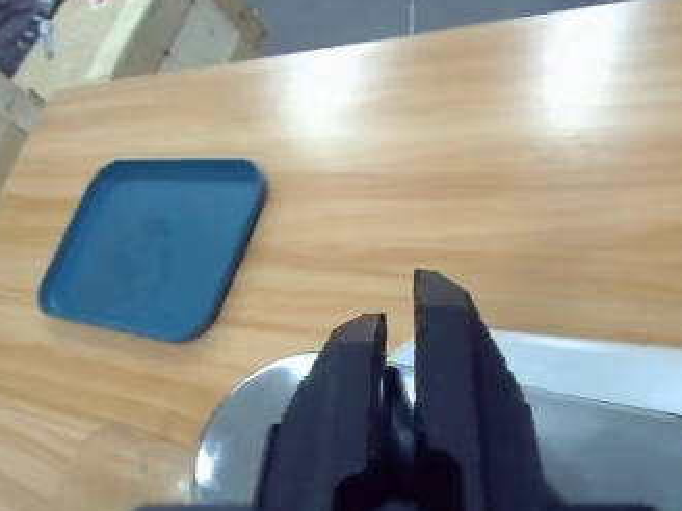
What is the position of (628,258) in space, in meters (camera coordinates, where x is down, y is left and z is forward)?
(0.001, -0.156, 0.327)

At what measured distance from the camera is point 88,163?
66.3cm

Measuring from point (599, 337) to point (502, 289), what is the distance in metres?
0.065

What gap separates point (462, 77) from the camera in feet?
1.491

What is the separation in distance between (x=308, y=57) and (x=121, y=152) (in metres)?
0.213

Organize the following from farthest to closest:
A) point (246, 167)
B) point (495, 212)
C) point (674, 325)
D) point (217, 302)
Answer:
point (246, 167) > point (217, 302) > point (495, 212) > point (674, 325)

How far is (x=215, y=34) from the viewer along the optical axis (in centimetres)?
186.8

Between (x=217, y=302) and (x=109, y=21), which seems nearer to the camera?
(x=217, y=302)

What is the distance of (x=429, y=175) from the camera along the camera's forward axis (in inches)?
16.86

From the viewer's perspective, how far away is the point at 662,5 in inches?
15.53

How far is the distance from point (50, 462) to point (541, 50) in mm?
474

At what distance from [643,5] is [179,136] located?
0.391 meters

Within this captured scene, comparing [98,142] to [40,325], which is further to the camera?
[98,142]

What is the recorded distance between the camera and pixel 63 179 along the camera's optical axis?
674 millimetres

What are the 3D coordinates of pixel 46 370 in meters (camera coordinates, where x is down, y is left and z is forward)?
(0.101, 0.254, 0.548)

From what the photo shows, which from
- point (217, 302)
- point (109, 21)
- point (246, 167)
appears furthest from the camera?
point (109, 21)

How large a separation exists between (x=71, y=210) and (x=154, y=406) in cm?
26.4

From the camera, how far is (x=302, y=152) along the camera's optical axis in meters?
0.505

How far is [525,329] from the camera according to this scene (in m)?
0.339

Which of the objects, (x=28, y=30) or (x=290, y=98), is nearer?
(x=290, y=98)

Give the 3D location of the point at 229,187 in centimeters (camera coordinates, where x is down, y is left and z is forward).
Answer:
(-5.3, 8.9, 52.9)

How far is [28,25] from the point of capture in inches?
78.13

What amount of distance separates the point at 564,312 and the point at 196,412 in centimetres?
26.2
